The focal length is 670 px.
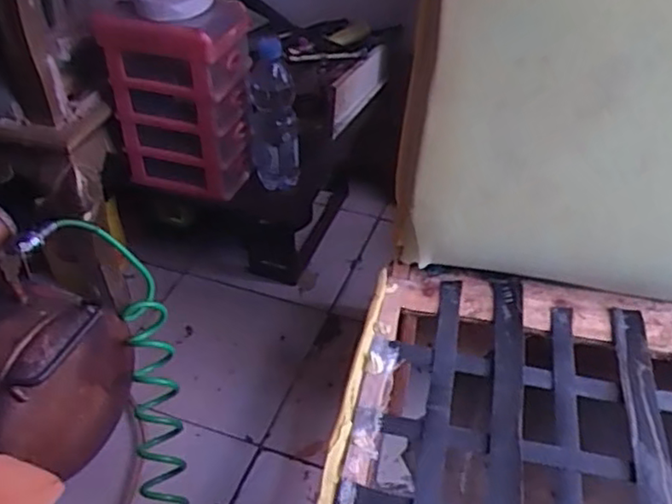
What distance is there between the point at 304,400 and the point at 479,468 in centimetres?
43.8

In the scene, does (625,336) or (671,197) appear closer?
(671,197)

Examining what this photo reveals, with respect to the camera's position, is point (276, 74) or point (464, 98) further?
point (276, 74)

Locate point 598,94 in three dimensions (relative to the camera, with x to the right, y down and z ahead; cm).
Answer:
(26.0, -15.7, 67.3)

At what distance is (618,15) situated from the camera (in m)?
0.63

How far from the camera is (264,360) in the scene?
3.602ft

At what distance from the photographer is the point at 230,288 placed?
121.5 centimetres

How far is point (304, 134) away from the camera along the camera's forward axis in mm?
1046

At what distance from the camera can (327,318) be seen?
1175 millimetres

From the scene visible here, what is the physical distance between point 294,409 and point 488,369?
386 mm

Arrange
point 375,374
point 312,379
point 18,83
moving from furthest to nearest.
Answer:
point 312,379 > point 18,83 > point 375,374

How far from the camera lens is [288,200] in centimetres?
107.6

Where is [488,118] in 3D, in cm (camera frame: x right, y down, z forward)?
(16.0, -14.0, 71.2)

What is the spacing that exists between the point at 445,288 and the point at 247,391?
0.39 metres

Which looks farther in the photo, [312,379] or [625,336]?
[312,379]

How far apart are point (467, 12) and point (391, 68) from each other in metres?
0.62

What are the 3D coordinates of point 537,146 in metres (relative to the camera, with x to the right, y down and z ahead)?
(0.212, -0.111, 0.712)

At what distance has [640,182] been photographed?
0.70 m

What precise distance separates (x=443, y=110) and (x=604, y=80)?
160 mm

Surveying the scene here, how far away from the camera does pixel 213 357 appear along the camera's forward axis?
3.563 feet

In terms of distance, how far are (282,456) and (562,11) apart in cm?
68.6

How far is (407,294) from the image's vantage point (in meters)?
0.82

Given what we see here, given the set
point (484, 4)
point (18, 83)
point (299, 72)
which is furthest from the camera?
point (299, 72)
